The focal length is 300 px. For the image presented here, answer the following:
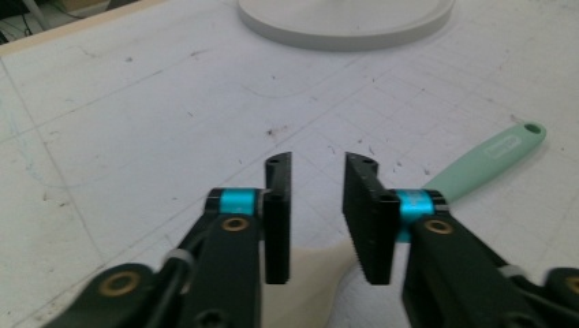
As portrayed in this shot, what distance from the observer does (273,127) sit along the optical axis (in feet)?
0.59

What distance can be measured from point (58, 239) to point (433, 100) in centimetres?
22.2

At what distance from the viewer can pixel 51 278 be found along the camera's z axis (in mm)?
126

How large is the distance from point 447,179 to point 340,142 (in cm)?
5.8

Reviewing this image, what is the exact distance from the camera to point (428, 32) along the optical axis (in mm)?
238

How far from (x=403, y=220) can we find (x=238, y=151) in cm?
11.2

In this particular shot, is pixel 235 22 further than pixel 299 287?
Yes

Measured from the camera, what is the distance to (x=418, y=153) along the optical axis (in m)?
0.16

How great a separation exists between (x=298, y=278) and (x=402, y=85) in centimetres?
14.8

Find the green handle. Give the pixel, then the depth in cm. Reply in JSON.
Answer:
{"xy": [492, 155], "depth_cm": 14.9}

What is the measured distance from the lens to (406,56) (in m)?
0.22

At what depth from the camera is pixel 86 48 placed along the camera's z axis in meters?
0.26

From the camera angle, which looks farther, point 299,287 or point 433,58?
point 433,58

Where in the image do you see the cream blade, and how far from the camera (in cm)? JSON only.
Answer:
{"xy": [307, 287], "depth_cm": 11.7}

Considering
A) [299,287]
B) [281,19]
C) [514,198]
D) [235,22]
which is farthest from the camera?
[235,22]

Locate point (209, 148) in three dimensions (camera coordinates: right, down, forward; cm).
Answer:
(-4.6, -0.8, 17.2)

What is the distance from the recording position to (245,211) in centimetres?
7.9

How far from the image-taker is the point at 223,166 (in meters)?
0.16

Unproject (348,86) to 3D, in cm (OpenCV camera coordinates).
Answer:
(4.2, -5.2, 20.3)
